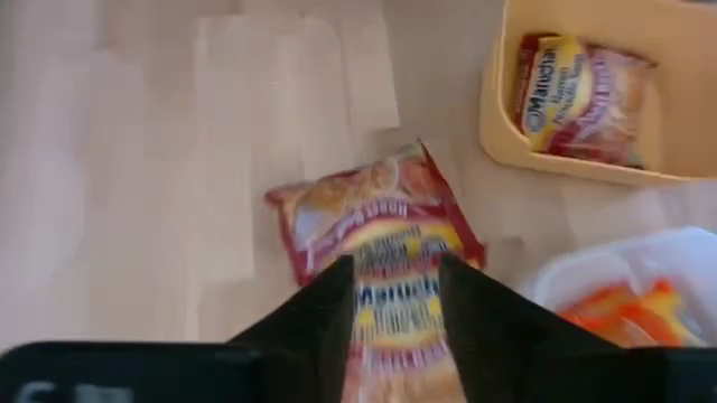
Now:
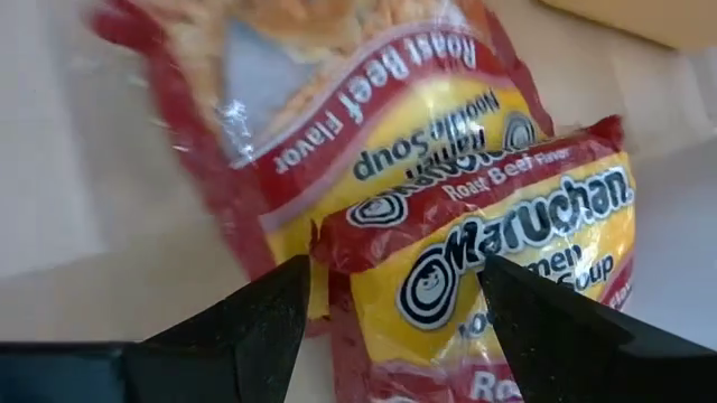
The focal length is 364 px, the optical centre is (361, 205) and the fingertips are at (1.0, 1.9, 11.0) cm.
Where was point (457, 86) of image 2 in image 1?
[392, 226]
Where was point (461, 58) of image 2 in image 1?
[396, 213]
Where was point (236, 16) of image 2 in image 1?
[304, 199]
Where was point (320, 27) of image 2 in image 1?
[331, 203]
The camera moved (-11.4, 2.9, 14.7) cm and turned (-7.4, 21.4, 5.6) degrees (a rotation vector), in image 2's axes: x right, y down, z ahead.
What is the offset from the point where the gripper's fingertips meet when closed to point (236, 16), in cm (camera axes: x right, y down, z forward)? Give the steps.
Same point in image 1: (304, 199)
Lens distortion: small
Without the rotation = (304, 199) rotated by (7.4, -21.4, -5.6) degrees = (144, 161)
Disparity in y = 161 − 16 = 145 px
Pixels from centre = 161 − 205 = -44 px
Depth = (focal length × move down − pixels from centre × move ahead) ÷ disparity = (364 × 2.9 − (-44) × 14.7) ÷ 145 = (1055.6 − (-646.8)) ÷ 145 = 1702.4 ÷ 145 = 11.7 cm
Right of the camera = (x − centre x) × depth ÷ focal length = (236 − 361) × 11.7 ÷ 364 = -4.0 cm
Down from the camera = (y − centre y) × depth ÷ focal length = (16 − 205) × 11.7 ÷ 364 = -6.1 cm
From the fingertips = (right, down, depth) − fingertips = (-4.0, -6.1, 11.7) − (1.0, 1.9, 11.0) = (-5.0, -8.0, 0.7) cm
Between the fingers? no
